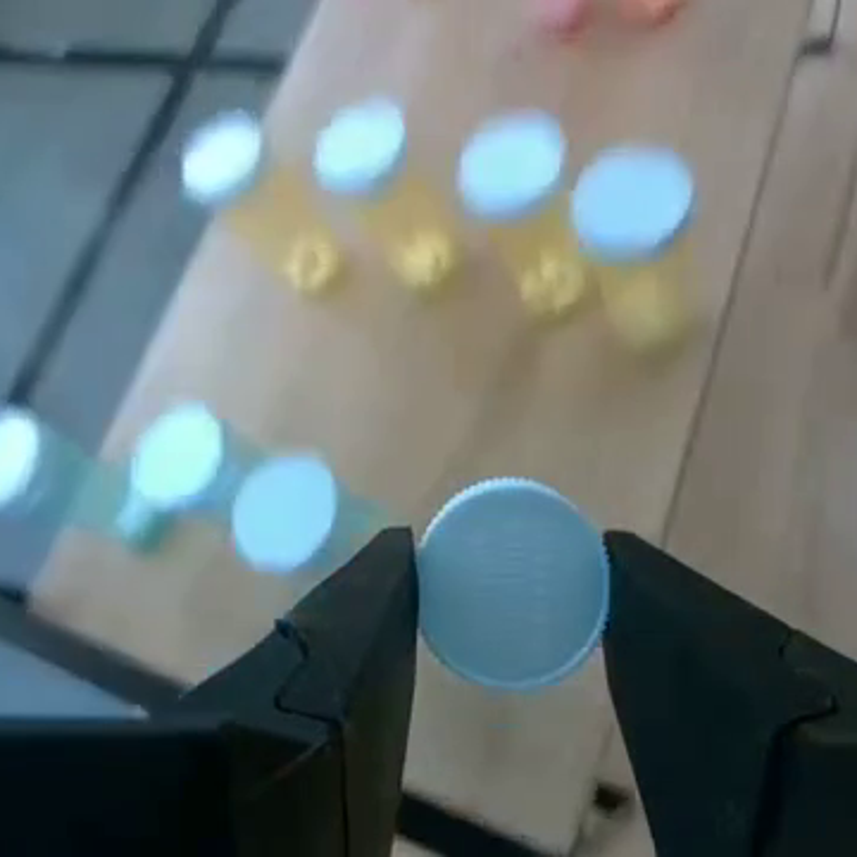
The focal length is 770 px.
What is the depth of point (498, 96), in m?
0.276
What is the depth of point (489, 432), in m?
0.231
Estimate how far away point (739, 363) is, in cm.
36.5
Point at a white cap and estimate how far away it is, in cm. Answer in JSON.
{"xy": [632, 194], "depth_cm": 17.3}
